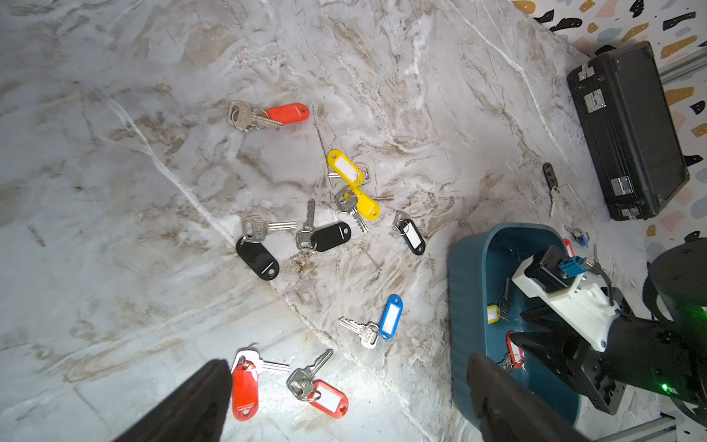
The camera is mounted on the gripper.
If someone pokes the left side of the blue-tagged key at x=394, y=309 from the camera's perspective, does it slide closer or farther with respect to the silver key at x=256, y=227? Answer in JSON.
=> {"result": "farther"}
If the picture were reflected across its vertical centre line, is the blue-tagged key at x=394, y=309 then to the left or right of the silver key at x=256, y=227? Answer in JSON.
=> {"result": "left"}
